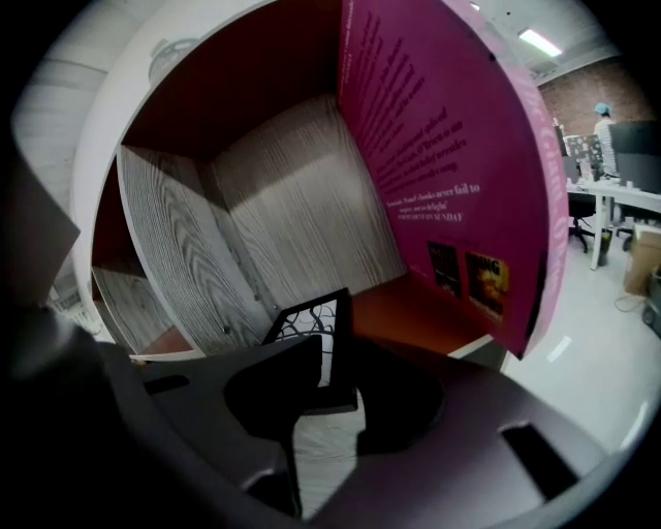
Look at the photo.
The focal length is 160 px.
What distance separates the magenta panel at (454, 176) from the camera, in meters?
0.061 m
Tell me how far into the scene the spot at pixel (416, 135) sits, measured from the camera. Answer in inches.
2.7 in
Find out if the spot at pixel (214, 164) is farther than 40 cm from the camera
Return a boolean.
False
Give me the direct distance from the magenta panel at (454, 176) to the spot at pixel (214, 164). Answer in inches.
10.6 in
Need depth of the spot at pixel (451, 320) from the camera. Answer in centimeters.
10.2 cm
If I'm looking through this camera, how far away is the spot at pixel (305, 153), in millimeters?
163 mm
